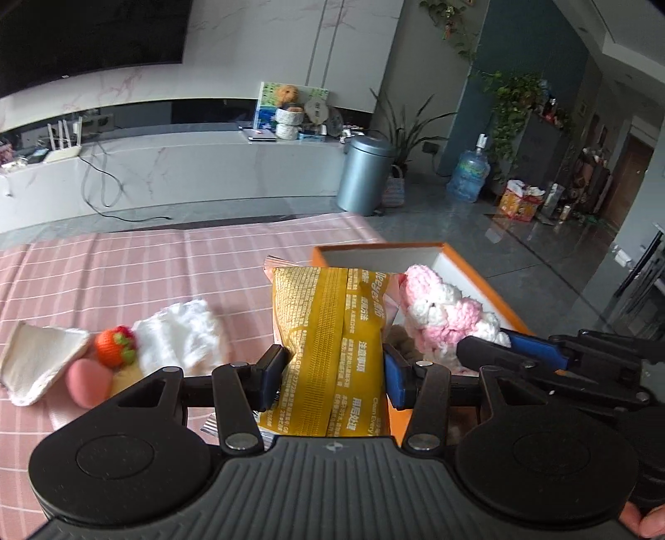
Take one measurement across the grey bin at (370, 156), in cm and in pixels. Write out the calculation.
True size ≈ 23.5 cm
Edges: (343, 169), (386, 181)
Size in pixels = √((386 − 343)² + (181 − 169)²) = 45 px
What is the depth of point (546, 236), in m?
2.31
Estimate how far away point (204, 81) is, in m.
1.26
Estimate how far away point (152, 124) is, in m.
1.28
